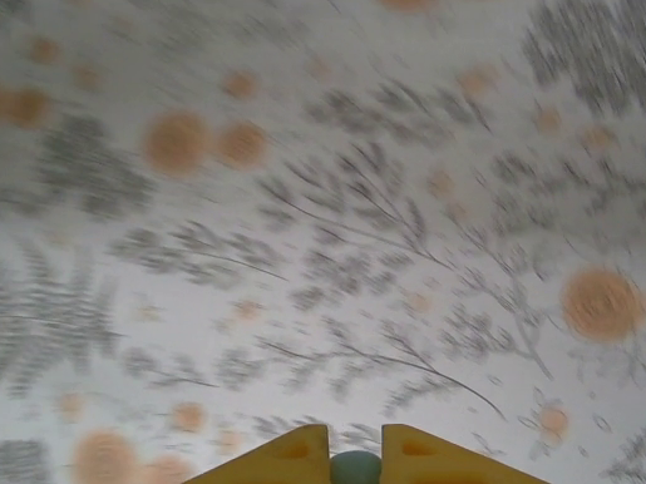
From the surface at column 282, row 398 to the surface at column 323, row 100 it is 17.3 cm.
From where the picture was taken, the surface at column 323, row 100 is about 29.4 cm away.
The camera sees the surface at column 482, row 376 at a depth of 25.5 cm.
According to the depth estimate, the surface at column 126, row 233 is 30.3 cm from the camera.
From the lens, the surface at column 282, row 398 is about 27.2 cm away.
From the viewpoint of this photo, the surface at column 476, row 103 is 27.8 cm away.
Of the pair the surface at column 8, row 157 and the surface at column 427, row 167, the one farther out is the surface at column 8, row 157.
